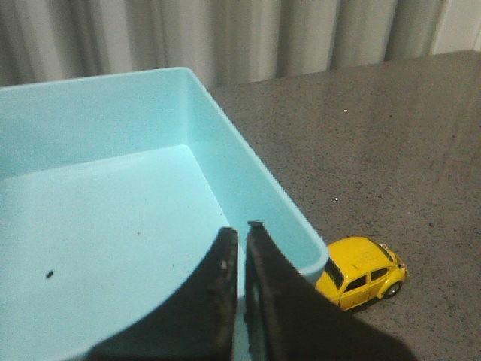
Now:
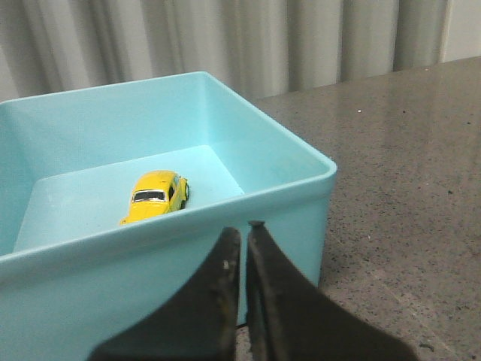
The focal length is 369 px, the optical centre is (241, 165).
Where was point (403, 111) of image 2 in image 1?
[390, 115]
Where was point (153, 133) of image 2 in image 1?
[129, 131]
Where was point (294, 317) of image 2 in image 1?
on the gripper
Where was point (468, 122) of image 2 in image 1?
[453, 136]
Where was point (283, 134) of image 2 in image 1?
[272, 184]
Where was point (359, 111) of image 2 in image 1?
[345, 111]
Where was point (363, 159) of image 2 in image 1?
[347, 175]
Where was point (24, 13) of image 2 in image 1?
out of view
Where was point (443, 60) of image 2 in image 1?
[434, 51]
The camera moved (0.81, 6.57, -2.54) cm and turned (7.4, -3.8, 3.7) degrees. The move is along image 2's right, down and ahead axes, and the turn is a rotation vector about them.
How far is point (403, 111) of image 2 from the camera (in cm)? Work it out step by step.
Match in image 1: (390, 115)
Lens distortion: small
Without the rotation = (390, 115) rotated by (-7.4, 3.8, -3.7) degrees = (415, 152)
Parallax in y = 152 - 111 = 41 px
Pixels from centre = 152 - 165 = -13 px
Depth = (focal length * move down - pixels from centre * move ahead) / parallax = (369 * 6.57 - (-13) * (-2.54)) / 41 = (2424.33 - 33.02) / 41 = 2391.31 / 41 = 58.3 cm
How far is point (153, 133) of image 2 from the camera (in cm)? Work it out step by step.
Match in image 1: (129, 131)
Lens distortion: small
Without the rotation = (129, 131) rotated by (-7.4, 3.8, -3.7) degrees = (155, 185)
Parallax in y = 185 - 133 = 52 px
Pixels from centre = 185 - 165 = 20 px
Depth = (focal length * move down - pixels from centre * move ahead) / parallax = (369 * 6.57 - 20 * (-2.54)) / 52 = (2424.33 - (-50.8)) / 52 = 2475.13 / 52 = 47.6 cm
